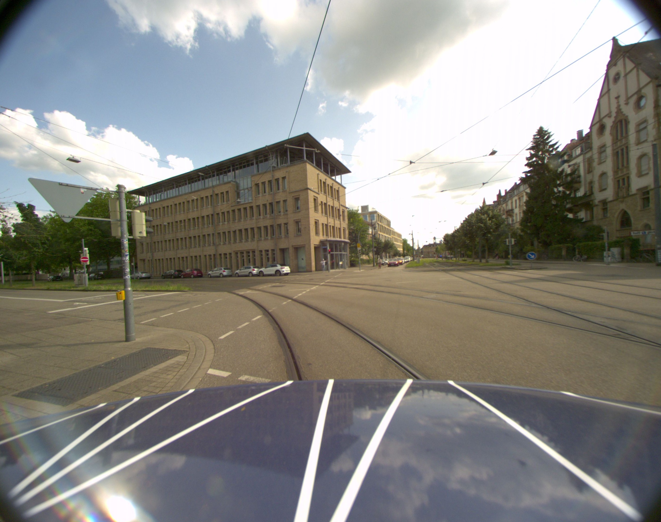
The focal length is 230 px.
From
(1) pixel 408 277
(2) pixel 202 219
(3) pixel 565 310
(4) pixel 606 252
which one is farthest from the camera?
(2) pixel 202 219

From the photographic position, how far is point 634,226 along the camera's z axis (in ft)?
84.8

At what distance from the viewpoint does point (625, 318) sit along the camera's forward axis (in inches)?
212

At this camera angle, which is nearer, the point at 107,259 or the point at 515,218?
the point at 107,259

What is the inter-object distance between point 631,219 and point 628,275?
22520 millimetres

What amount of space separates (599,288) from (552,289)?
159 cm

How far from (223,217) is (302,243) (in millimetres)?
16326

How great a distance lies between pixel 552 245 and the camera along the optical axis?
36.5 meters

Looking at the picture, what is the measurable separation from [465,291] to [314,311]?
6822mm

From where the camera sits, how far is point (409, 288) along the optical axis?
12.0 metres

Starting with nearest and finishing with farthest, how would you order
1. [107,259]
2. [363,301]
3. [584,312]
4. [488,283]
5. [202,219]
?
1. [584,312]
2. [363,301]
3. [488,283]
4. [202,219]
5. [107,259]

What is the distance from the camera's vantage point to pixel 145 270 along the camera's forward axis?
49.1m

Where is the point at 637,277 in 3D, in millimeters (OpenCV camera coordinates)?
(16066, 714, 12198)

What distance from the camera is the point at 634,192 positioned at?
1011 inches

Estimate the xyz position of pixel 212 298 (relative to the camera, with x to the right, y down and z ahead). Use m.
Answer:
(-6.35, 1.83, 12.32)

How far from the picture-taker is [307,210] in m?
31.1

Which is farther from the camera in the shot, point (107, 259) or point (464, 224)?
point (107, 259)

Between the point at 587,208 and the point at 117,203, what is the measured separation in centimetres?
5173

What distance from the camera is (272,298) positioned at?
432 inches

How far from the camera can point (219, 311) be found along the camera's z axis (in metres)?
8.51

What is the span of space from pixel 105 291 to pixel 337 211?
30244 mm

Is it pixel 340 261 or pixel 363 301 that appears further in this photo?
pixel 340 261

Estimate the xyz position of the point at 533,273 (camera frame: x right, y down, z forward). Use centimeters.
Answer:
(1438, 71, 1654)
